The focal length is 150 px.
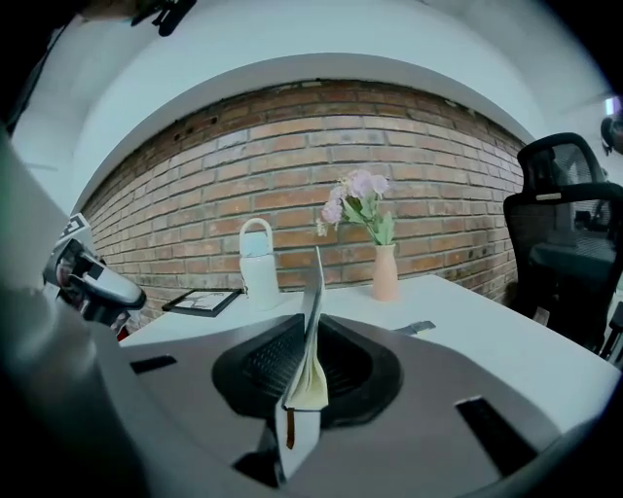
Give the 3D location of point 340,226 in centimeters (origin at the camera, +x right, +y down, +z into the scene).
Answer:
(8.1, -5.6, 41.0)

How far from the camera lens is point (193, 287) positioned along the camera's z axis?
0.447 meters

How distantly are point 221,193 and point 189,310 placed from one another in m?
0.353

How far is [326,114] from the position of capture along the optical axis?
372mm

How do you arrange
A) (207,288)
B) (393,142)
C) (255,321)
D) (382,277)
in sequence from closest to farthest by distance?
1. (255,321)
2. (382,277)
3. (393,142)
4. (207,288)

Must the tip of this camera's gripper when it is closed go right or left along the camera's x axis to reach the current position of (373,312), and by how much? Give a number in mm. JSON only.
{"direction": "right", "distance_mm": 133}

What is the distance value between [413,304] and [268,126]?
627mm

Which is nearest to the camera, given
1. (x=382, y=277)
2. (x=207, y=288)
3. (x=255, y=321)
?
(x=255, y=321)

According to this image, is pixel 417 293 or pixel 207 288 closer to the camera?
pixel 417 293

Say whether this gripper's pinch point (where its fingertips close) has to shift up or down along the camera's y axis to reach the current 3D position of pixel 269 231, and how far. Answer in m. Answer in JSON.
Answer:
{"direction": "up", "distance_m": 0.088}

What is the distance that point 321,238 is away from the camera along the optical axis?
41.6cm

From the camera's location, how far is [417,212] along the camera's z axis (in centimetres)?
39.8

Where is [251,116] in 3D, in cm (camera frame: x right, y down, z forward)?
(-19.9, -43.4, 37.9)

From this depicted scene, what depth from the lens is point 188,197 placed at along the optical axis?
416 mm

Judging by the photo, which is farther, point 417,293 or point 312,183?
point 312,183

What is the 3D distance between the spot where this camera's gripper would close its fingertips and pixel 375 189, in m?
0.252

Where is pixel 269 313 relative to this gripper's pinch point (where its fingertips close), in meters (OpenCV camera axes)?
(-0.088, 0.100, 0.203)

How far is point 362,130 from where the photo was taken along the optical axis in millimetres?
375

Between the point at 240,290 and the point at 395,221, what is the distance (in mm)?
524

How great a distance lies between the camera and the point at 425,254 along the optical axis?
41.1 centimetres

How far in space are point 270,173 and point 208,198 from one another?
22.1cm

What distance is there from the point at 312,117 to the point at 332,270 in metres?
0.482

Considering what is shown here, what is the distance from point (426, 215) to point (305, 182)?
1.298 feet

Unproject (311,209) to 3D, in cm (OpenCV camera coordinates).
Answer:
(0.2, -10.2, 40.8)

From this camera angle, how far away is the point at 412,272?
0.418 meters

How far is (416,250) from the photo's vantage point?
411 millimetres
